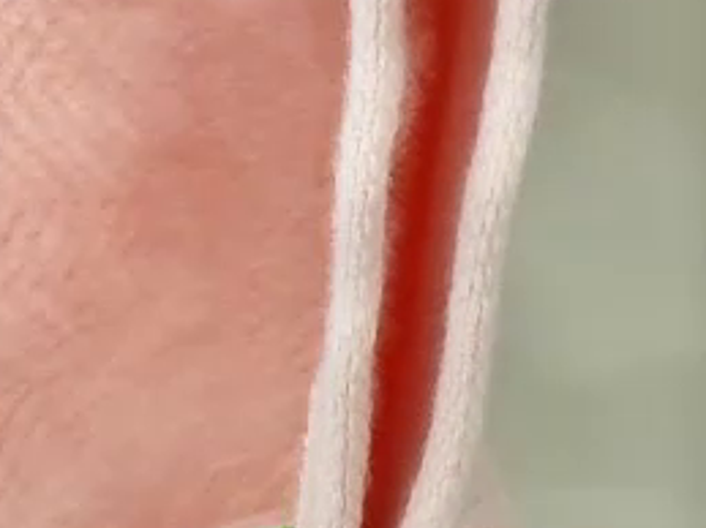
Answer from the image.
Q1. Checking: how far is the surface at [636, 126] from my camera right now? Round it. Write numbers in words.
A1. Forty-eight centimetres.

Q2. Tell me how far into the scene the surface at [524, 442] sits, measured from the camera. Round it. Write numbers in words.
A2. Fifty-two centimetres.

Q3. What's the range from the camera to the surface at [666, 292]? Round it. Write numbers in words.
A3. Forty-nine centimetres.

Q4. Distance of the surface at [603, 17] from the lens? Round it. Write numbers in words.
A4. Forty-eight centimetres.

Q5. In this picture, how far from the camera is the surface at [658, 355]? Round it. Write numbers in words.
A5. Forty-nine centimetres.

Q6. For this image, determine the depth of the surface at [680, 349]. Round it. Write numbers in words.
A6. Forty-nine centimetres.

